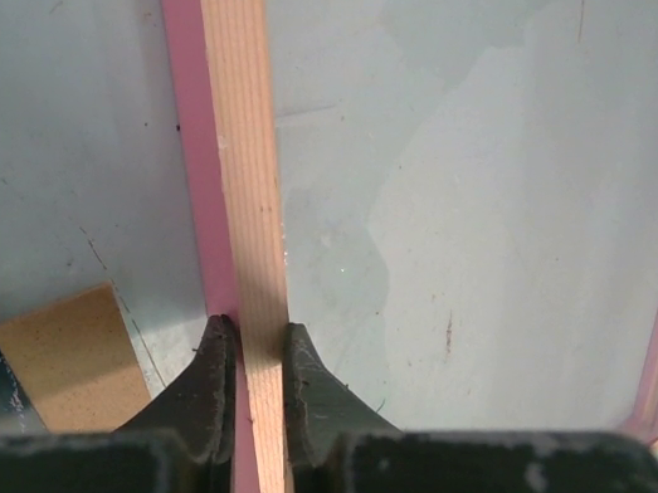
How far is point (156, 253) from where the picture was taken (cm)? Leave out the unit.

13

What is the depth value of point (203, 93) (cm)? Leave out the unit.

11

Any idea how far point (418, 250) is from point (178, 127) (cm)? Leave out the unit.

10

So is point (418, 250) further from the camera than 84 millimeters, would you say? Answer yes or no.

Yes.

